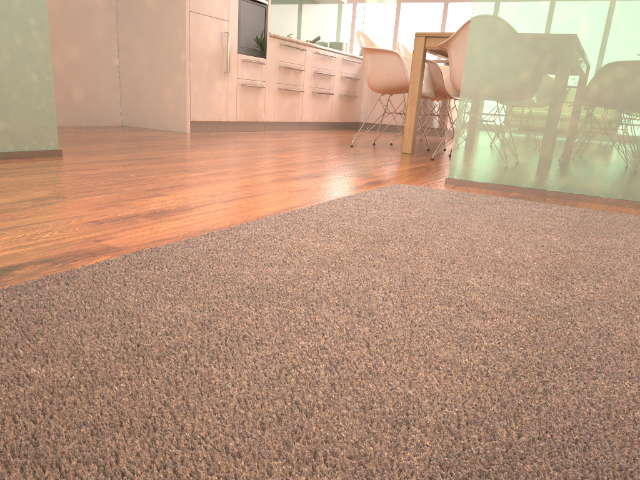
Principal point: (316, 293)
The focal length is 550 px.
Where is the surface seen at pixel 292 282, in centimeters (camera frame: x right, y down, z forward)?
(-4, -2, 93)

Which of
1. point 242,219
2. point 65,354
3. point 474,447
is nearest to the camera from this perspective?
point 474,447

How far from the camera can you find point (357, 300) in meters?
0.87

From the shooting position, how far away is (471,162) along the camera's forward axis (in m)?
2.45

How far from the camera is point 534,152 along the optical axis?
2322 mm

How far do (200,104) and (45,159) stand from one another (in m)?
2.40

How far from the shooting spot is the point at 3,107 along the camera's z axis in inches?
88.6

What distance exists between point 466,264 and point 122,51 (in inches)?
173

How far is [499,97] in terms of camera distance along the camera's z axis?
2.33 metres

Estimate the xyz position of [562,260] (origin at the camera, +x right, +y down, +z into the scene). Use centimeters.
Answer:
(54, -7, 121)

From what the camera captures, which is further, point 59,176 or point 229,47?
point 229,47

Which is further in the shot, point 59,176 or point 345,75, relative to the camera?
point 345,75

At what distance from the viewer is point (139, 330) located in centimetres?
72

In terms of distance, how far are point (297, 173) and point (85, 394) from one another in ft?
6.78

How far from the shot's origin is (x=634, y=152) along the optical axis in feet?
7.08

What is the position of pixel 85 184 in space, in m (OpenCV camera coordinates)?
(-0.78, -0.37, 1.86)

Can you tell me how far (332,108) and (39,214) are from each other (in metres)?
5.72

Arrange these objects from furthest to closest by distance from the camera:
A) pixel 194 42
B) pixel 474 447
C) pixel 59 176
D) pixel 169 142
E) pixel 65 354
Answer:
pixel 194 42
pixel 169 142
pixel 59 176
pixel 65 354
pixel 474 447

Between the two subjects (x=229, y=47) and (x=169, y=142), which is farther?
(x=229, y=47)

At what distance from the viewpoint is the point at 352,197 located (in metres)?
1.82

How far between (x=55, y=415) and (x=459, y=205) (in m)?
1.57

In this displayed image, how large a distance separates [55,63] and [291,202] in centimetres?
330

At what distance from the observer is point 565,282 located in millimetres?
1055
